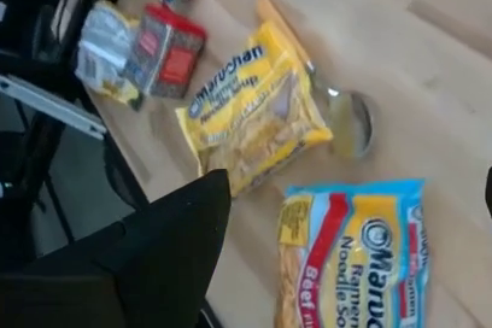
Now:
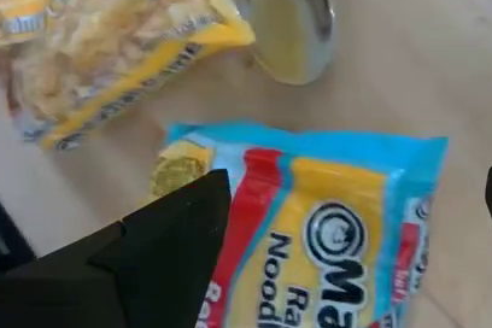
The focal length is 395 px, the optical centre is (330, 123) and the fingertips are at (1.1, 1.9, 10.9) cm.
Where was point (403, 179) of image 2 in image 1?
[404, 199]
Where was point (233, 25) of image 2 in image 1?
[322, 131]
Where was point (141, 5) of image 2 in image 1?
[277, 123]
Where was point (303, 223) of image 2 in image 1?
[359, 230]
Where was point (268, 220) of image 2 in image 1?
[342, 230]
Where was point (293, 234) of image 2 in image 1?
[354, 236]
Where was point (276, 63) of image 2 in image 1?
[344, 148]
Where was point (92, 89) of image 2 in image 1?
[250, 167]
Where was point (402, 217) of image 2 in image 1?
[406, 220]
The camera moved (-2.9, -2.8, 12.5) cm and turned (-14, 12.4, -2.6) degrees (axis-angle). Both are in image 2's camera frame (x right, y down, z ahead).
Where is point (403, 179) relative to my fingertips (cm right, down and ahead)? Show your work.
Same point in image 1: (404, 199)
Lens distortion: small
Corrected for the turn = (404, 199) rotated by (14, -12.4, 2.6) degrees = (316, 102)
Parallax in x = 316 - 403 = -87 px
Pixels from centre = 316 - 330 = -14 px
Depth = (focal length * move right - pixels from centre * move ahead) / parallax = (395 * (-2.9) - (-14) * 12.5) / (-87) = (-1145.5 - (-175)) / (-87) = -970.5 / (-87) = 11.2 cm
Right of the camera = (x - centre x) * depth / focal length = (403 - 330) * 11.2 / 395 = 2.1 cm
Down from the camera = (y - centre y) * depth / focal length = (179 - 123) * 11.2 / 395 = 1.6 cm
Offset = (right, down, depth) - fingertips = (2.1, 1.6, 11.2) - (1.1, 1.9, 10.9) = (1.0, -0.3, 0.3) cm
Between the fingers? yes
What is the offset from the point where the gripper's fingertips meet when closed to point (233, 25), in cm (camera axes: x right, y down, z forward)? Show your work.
Same point in image 1: (322, 131)
Lens distortion: small
Corrected for the turn = (322, 131) rotated by (14, -12.4, 2.6) degrees = (235, 29)
Parallax in y = 29 - 25 = 4 px, too small to triangulate
Depth by eye: about 13.8 cm
Right of the camera = (x - centre x) * depth / focal length = (233 - 330) * 13.8 / 395 = -3.4 cm
Down from the camera = (y - centre y) * depth / focal length = (25 - 123) * 13.8 / 395 = -3.4 cm
Offset = (right, down, depth) - fingertips = (-3.4, -3.4, 13.8) - (1.1, 1.9, 10.9) = (-4.5, -5.3, 2.9) cm
Between the fingers? no
